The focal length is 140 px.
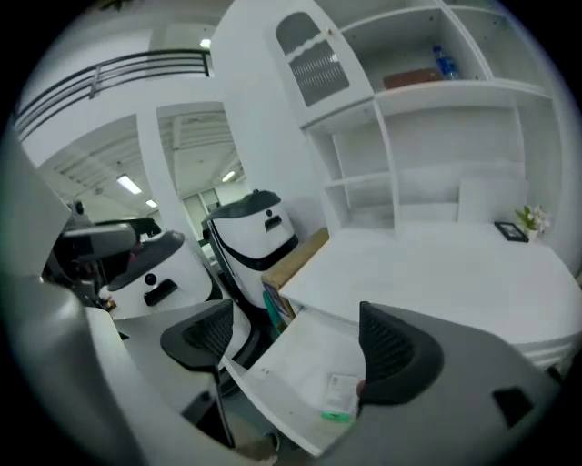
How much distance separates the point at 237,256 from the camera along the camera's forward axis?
3.093 ft

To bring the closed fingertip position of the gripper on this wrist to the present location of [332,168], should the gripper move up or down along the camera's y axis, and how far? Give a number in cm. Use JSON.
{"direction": "up", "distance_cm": 38.1}

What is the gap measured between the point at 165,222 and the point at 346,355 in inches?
69.97

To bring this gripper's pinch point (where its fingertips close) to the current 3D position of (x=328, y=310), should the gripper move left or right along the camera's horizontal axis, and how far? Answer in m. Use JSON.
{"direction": "right", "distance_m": 0.101}

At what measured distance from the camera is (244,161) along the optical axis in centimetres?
149.6

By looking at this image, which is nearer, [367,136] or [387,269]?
[387,269]

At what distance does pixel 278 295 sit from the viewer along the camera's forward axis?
655 millimetres

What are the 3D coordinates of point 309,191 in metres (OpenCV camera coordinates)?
(0.138, -0.327, 1.049)

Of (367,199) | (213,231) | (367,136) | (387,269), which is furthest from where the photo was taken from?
(213,231)

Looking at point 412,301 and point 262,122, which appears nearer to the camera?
point 412,301

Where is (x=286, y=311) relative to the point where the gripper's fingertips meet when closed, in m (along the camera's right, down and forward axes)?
(-0.021, 0.382, 0.595)

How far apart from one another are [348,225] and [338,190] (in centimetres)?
19.3

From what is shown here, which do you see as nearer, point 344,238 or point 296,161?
point 344,238

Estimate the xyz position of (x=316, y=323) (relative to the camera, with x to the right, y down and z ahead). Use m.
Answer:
(0.084, 0.317, 0.429)

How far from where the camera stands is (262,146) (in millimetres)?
1180

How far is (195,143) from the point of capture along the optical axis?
210.7 cm

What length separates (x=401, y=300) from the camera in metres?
0.26

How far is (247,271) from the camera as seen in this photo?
3.141 ft

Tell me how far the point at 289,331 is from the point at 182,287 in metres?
0.54

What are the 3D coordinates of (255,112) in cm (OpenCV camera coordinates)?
(-34.1, -114.4, 103.4)

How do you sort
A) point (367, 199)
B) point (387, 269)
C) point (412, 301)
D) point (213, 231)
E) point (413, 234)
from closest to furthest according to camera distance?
point (412, 301), point (387, 269), point (413, 234), point (367, 199), point (213, 231)

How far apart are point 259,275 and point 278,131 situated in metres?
1.15

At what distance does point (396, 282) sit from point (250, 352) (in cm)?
89.8

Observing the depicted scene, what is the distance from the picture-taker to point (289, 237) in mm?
1148

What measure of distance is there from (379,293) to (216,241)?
1.06 meters

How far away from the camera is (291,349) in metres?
0.36

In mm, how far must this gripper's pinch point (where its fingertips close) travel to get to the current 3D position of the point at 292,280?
388
